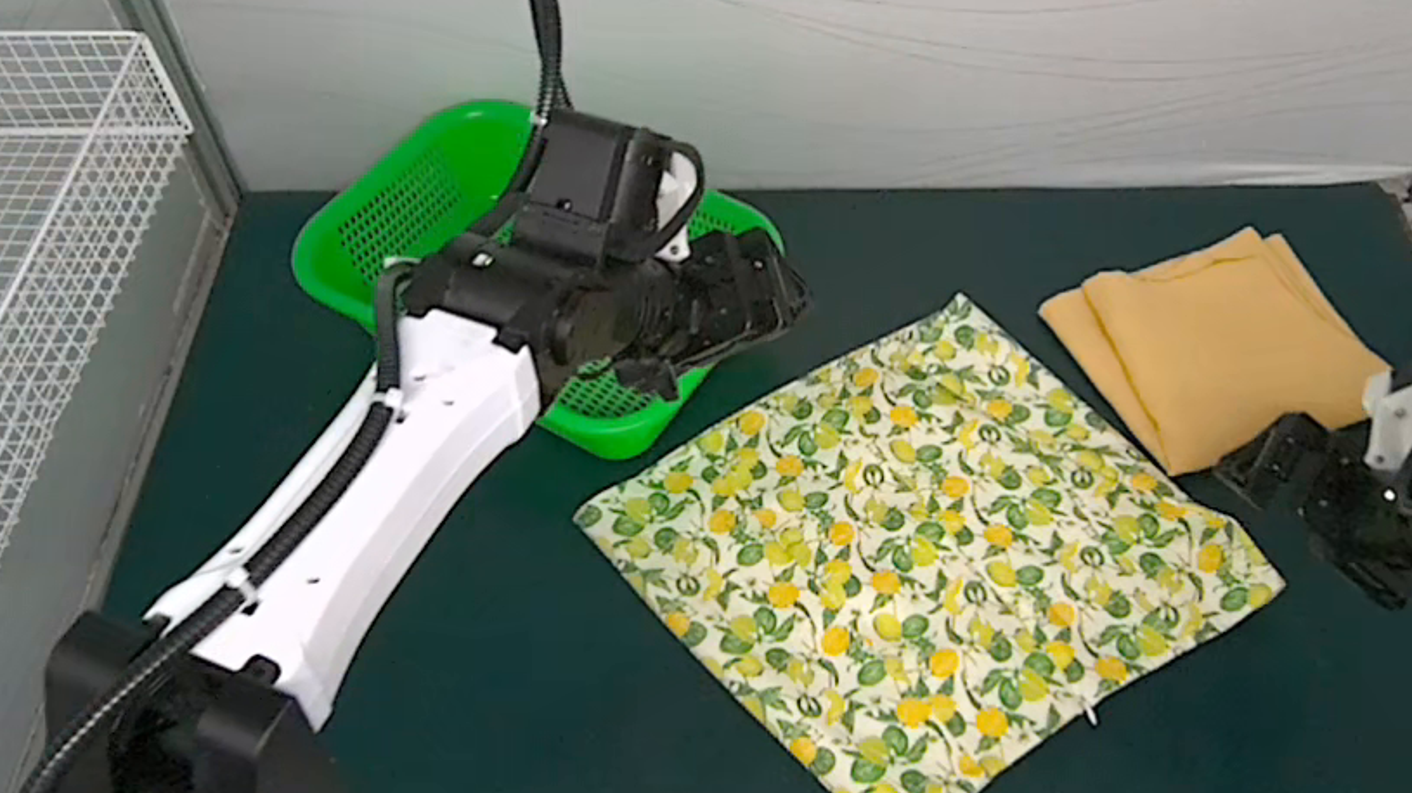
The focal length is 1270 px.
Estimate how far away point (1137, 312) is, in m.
1.13
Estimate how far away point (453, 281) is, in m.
0.58
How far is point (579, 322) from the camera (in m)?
0.58
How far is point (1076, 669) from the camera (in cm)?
92.4
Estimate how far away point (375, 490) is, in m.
0.51
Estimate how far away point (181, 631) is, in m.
0.45
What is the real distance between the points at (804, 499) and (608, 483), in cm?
15.7
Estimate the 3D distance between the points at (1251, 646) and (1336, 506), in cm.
18.5
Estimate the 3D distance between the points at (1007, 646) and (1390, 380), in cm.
32.6
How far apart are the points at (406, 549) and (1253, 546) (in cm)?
67.7
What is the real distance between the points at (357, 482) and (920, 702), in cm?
52.7
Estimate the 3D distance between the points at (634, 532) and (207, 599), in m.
0.55
